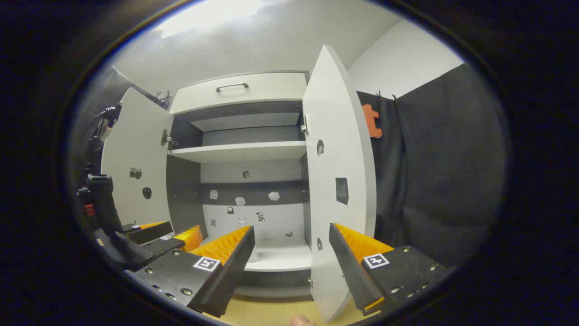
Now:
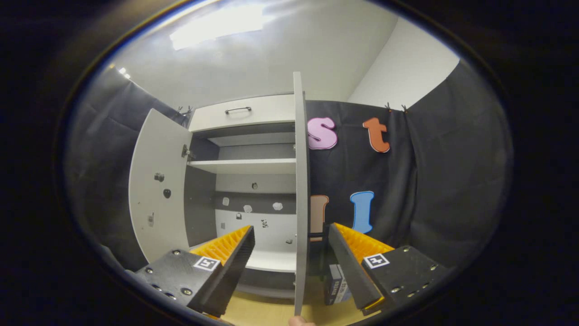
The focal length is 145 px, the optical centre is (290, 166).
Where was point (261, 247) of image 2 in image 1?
[259, 244]
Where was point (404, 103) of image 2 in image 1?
[394, 93]
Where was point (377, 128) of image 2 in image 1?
[370, 114]
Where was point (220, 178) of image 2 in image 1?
[205, 167]
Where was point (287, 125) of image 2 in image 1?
[291, 105]
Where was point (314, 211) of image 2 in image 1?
hidden
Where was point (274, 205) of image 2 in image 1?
[270, 195]
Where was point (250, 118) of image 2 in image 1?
[247, 96]
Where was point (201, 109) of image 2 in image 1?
[184, 89]
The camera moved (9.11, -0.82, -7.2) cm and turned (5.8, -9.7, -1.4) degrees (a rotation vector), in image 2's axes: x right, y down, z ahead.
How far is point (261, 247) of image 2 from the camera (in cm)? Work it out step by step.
Same point in image 1: (259, 244)
Lens distortion: too large to triangulate
Estimated depth: about 64.2 cm
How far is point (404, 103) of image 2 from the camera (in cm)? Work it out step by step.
Same point in image 1: (394, 93)
Lens distortion: too large to triangulate
Estimated depth: about 82.8 cm
